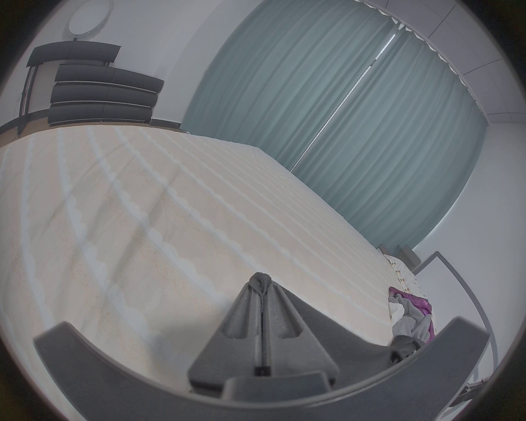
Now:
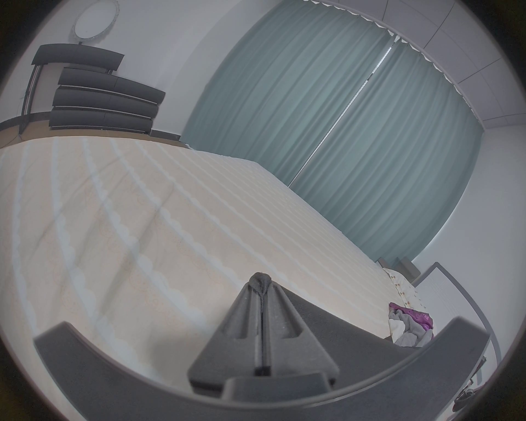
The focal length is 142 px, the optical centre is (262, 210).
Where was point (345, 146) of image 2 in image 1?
[347, 131]
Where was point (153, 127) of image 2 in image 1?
[152, 116]
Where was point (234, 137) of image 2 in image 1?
[235, 123]
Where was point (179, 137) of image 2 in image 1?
[179, 125]
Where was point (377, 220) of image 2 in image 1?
[378, 206]
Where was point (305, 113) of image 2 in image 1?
[307, 98]
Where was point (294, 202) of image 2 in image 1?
[296, 186]
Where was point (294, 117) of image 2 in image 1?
[296, 102]
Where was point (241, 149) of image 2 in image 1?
[242, 135]
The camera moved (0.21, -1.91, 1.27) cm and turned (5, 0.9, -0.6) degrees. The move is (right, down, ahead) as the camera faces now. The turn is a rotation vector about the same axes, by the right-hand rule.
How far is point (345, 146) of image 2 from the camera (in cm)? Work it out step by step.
Same point in image 1: (347, 131)
Lens distortion: too large to triangulate
Depth by eye ≈ 115.7 cm
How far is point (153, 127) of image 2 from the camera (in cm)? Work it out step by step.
Same point in image 1: (152, 116)
Lens distortion: too large to triangulate
Depth by eye ≈ 132.5 cm
